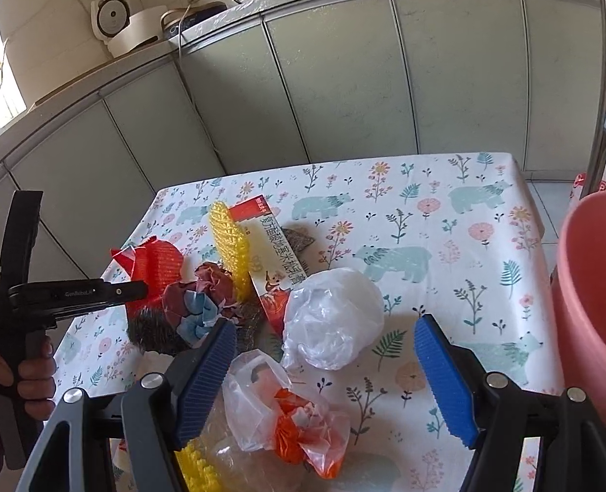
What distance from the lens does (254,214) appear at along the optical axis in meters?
0.28

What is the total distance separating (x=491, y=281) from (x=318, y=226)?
17.2 centimetres

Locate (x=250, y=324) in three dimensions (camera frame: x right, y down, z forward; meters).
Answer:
(-0.041, 0.062, 0.230)

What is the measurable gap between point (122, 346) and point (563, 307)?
1.324 feet

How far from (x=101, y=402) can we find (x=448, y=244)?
254mm

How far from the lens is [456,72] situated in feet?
2.30

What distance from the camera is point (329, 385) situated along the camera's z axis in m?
0.18

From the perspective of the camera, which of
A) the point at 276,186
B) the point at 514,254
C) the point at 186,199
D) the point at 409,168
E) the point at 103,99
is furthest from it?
the point at 103,99

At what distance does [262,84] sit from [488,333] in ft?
3.26

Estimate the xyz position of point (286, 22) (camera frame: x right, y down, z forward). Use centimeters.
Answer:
(-6.5, -67.7, 73.4)

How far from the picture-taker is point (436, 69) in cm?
71.9

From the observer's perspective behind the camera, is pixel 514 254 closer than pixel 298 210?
Yes

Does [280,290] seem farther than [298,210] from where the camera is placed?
No

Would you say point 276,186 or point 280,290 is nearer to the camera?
point 280,290

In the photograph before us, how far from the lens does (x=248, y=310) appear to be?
242 mm

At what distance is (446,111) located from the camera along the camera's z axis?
80.6cm

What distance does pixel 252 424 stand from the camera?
0.421ft

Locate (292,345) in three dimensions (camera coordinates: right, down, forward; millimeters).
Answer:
(-7, 61, 178)

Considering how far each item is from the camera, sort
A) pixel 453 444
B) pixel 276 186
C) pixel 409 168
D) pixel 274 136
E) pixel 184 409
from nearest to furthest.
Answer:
pixel 184 409, pixel 453 444, pixel 409 168, pixel 276 186, pixel 274 136

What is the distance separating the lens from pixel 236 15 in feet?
2.41

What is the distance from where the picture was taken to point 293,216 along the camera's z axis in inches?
12.87

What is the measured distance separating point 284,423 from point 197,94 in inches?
45.43

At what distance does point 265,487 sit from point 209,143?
120.4 centimetres
